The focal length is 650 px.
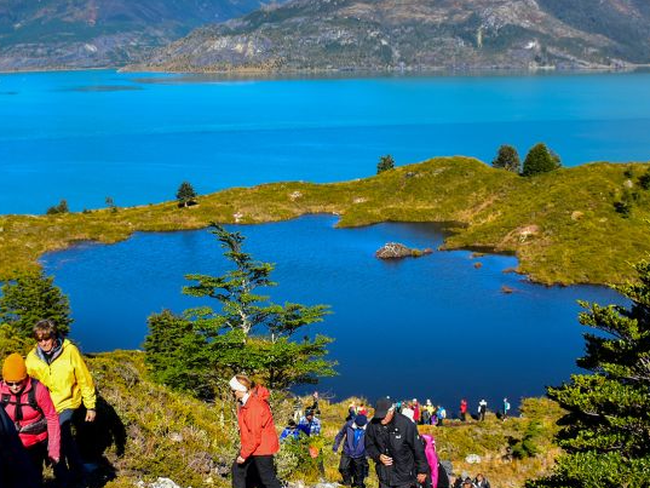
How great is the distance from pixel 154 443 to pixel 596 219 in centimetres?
5680

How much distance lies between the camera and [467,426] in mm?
25194

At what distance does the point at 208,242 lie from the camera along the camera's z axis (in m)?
64.8

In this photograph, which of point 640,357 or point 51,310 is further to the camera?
point 51,310

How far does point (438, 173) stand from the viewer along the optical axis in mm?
78082

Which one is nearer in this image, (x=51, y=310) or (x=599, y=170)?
(x=51, y=310)

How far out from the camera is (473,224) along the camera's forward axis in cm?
6770

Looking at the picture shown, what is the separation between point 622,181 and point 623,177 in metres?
0.94

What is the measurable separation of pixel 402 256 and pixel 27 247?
35.2 meters

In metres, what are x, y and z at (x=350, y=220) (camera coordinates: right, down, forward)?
(2.67, -2.53, 72.09)

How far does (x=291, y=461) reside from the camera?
10917 millimetres

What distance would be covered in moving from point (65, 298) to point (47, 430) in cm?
3330

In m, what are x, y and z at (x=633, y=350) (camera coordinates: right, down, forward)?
(6.67, 2.32, 14.57)

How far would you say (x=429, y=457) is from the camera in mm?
11077

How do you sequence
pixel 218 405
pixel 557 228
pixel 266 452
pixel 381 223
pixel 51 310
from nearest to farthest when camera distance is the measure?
pixel 266 452 < pixel 218 405 < pixel 51 310 < pixel 557 228 < pixel 381 223

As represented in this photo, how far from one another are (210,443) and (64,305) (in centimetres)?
2941

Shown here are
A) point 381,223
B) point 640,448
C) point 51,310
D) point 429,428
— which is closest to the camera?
point 640,448

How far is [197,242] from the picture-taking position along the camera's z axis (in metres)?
64.7

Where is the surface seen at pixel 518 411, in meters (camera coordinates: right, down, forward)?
(9.04, 7.87, 31.17)

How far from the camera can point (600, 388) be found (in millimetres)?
12623

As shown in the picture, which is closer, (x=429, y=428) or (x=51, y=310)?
(x=429, y=428)

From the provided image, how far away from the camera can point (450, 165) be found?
258ft

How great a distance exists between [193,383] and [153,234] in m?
48.1
